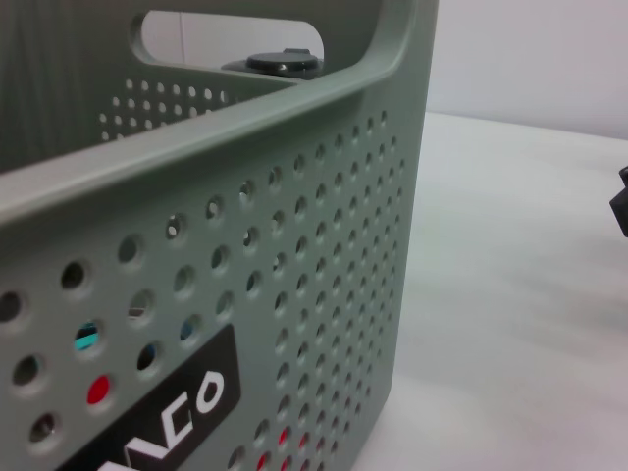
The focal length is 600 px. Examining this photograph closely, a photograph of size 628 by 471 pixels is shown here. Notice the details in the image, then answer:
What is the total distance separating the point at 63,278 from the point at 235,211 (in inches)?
1.50

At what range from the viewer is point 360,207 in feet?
0.57

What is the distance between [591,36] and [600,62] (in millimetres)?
29

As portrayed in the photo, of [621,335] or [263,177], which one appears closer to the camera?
[263,177]

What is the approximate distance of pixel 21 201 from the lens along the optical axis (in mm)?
69

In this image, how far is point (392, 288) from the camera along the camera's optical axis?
0.22 m

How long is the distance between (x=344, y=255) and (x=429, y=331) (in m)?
0.17

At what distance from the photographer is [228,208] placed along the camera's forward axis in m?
0.11

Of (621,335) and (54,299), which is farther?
(621,335)

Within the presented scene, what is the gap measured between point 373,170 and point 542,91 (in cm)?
58.6

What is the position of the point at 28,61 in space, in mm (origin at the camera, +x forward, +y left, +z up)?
(320, 147, 94)

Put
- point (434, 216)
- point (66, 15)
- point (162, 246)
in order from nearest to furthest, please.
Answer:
point (162, 246)
point (66, 15)
point (434, 216)

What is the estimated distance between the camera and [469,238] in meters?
0.43

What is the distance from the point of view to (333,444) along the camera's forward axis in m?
0.20

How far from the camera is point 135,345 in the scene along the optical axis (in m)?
0.10

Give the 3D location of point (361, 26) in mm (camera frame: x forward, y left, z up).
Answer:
(247, -22, 88)

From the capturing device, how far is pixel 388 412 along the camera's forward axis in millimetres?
269

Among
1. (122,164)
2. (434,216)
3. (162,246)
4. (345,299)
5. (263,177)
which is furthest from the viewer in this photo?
(434,216)

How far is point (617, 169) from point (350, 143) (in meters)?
0.48

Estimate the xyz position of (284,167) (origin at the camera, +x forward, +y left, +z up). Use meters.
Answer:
(0.130, 0.005, 0.016)

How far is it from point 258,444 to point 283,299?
36 mm

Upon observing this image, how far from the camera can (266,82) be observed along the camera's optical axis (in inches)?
11.32
